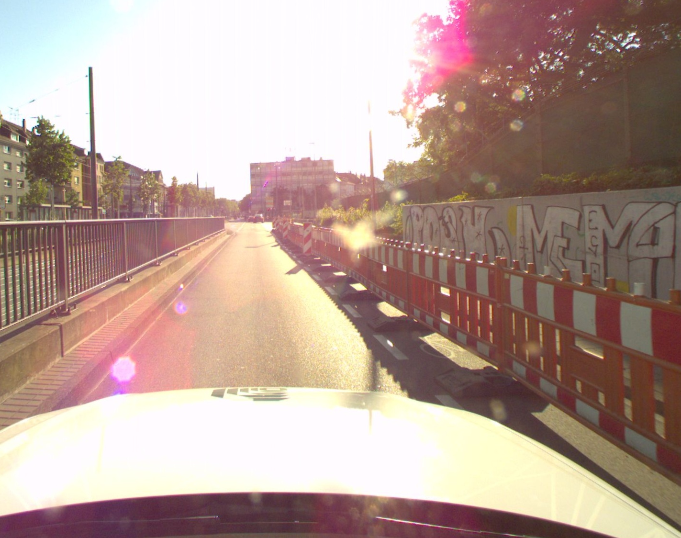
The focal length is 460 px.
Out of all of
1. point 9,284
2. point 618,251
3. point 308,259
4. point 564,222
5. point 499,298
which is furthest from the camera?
point 308,259

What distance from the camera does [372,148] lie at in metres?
18.7

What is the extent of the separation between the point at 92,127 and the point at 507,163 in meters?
20.8

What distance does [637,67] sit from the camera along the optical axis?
28.6ft

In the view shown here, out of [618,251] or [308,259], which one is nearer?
[618,251]

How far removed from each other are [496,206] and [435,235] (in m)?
3.22

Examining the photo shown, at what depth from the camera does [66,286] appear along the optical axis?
469 centimetres

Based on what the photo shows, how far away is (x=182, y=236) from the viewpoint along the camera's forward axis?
13285mm

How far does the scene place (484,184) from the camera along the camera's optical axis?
48.0ft

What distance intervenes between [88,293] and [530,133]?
1039cm

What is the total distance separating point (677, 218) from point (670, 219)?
0.40 ft

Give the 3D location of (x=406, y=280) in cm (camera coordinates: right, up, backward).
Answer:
(81, -13, -672)

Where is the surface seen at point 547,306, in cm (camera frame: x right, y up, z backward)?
(142, -24, -379)

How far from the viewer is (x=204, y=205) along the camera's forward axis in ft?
248

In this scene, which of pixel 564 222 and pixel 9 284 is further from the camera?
pixel 564 222

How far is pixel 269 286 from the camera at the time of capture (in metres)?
9.78

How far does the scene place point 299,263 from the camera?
14401 millimetres

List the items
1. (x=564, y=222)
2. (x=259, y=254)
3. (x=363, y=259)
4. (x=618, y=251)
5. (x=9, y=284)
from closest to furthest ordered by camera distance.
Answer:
(x=9, y=284)
(x=618, y=251)
(x=564, y=222)
(x=363, y=259)
(x=259, y=254)

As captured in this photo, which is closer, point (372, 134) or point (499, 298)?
point (499, 298)

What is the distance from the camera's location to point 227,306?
7.62 meters

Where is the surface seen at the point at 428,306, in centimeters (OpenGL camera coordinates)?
(97, -41, -600)

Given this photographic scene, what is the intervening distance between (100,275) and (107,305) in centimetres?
52

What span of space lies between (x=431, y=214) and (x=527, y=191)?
12.8ft
